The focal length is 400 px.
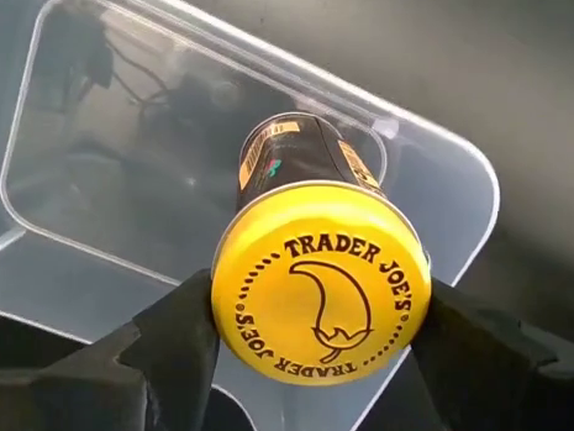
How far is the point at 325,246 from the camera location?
0.082 meters

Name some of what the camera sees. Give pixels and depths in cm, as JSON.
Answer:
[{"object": "yellow-lidded spice jar", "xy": [300, 161], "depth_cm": 10.6}]

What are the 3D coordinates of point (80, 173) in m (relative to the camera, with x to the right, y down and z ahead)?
(-0.104, -0.021, 0.198)

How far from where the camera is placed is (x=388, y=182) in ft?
0.688

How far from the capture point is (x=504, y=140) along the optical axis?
0.207 m

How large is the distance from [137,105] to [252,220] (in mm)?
134

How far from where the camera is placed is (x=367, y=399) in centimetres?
15.2

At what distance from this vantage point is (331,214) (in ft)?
0.263

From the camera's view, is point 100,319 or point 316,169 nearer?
point 316,169

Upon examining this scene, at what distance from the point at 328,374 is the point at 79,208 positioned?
16.6cm

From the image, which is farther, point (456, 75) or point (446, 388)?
point (456, 75)

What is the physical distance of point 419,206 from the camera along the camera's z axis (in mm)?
158

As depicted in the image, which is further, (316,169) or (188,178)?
(188,178)

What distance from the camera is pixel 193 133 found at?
195 millimetres

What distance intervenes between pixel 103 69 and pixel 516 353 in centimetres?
19.1

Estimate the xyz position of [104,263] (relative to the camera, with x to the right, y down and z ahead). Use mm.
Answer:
(-98, 26, 212)

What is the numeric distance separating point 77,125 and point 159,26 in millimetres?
62

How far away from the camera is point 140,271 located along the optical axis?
8.56 inches
